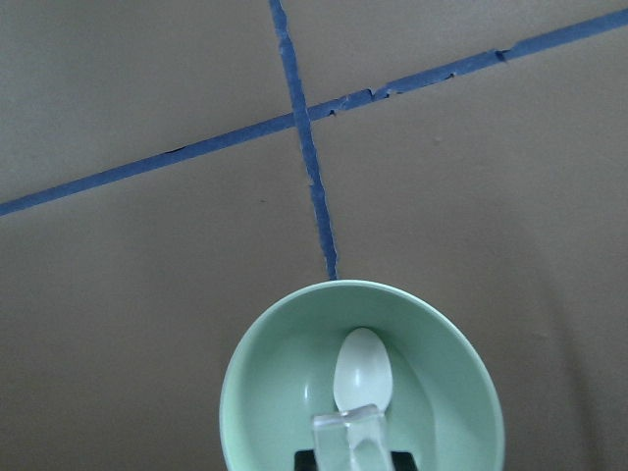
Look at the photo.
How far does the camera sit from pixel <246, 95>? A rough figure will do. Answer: 31 cm
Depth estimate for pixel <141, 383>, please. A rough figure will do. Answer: 31 cm
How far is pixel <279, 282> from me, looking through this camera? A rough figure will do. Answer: 29 cm
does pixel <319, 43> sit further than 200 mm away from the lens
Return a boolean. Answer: true
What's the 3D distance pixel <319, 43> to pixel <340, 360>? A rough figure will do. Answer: 21 cm
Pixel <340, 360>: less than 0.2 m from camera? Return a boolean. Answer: false
